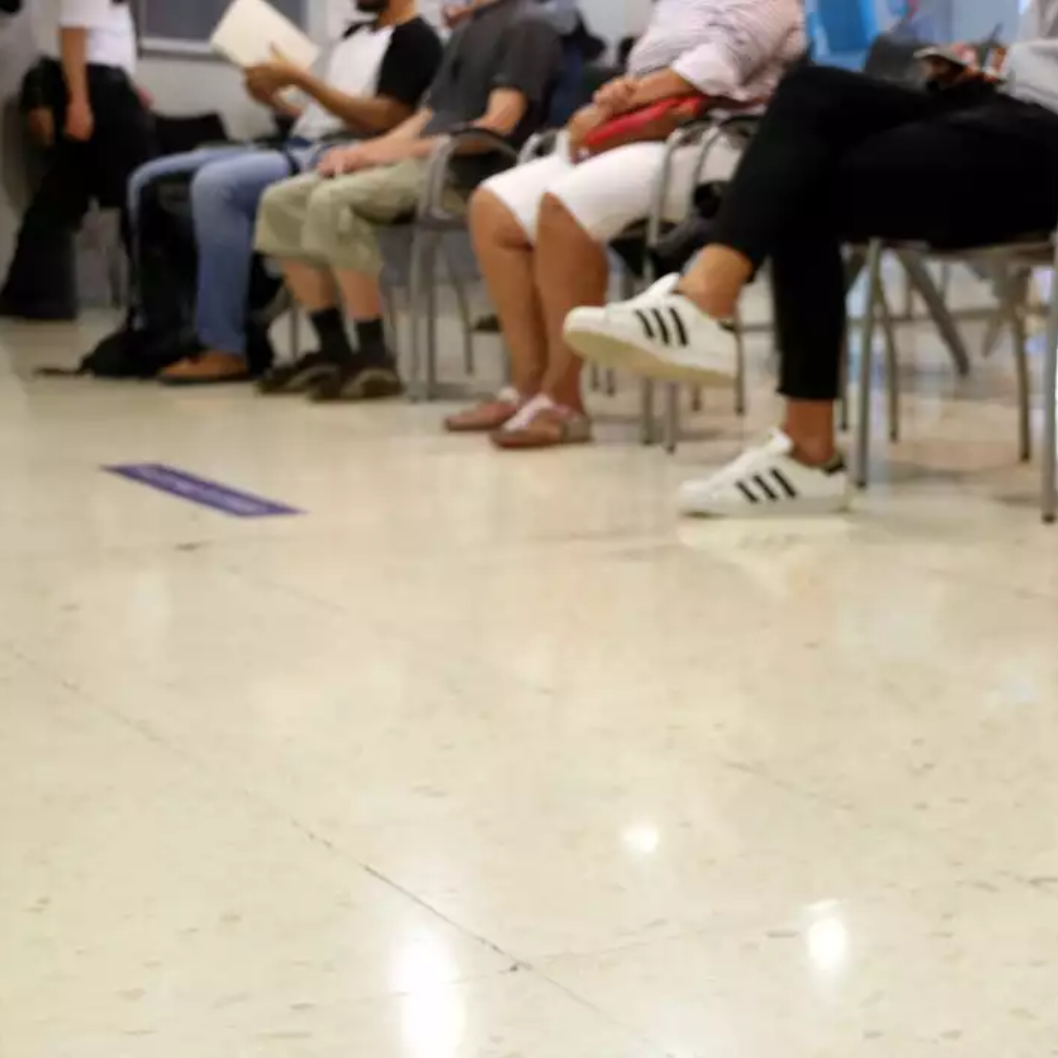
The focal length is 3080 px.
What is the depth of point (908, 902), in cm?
304.1
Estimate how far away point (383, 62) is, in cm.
662.4
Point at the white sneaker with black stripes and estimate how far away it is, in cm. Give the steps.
Position in the image: (656, 337)
Endpoints: (566, 322), (736, 352)
Size in the image = sqrt((736 - 566)^2 + (352 - 322)^2) = 173 px
Physical size: about 25.3 cm
Depth = focal length * physical size / size in the image = 3080 * 25.3 / 173 = 450.4 cm
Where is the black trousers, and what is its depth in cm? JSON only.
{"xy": [888, 193], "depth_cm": 462.7}
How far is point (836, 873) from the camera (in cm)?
309.7
